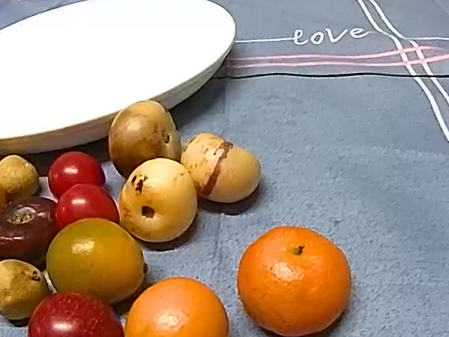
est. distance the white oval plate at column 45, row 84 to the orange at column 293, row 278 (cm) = 29.7
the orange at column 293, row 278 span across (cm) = 4.2
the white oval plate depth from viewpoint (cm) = 35.9
